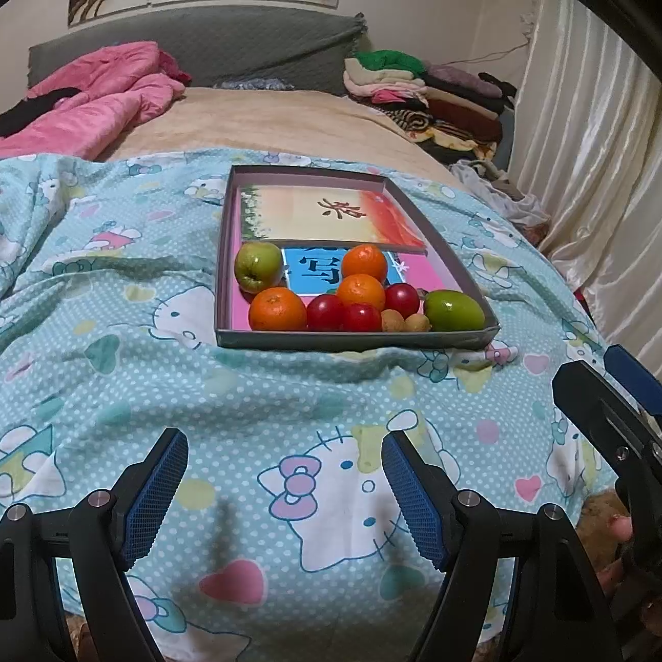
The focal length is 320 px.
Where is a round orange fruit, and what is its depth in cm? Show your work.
Pixel: (275, 308)
Opposite edges: (249, 309), (306, 309)
Span in the image = 306 - 249 = 57 px
Physical span ~ 3.7 cm
Depth = focal length * physical span / span in the image = 320 * 3.7 / 57 = 20.8 cm
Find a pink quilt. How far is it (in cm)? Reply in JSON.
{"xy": [139, 98], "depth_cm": 64.3}
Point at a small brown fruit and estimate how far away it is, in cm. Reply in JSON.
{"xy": [417, 322], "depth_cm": 22.3}
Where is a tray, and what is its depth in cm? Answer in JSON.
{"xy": [435, 269], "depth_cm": 30.6}
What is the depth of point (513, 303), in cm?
30.2
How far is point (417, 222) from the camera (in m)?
0.337
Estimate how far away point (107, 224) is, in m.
0.295
